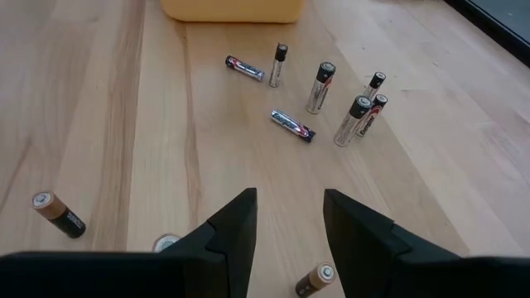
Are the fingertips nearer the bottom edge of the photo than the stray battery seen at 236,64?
Yes.

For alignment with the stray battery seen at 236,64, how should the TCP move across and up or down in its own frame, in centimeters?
You'd move 4.3 cm left and 4.1 cm up.

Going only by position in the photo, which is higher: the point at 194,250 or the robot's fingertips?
The robot's fingertips are higher in the photo.

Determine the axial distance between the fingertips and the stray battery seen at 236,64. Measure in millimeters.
About 192 mm.

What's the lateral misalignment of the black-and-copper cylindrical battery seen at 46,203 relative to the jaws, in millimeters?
It's 117 mm left.

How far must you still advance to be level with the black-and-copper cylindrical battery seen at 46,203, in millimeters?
15 mm ahead.

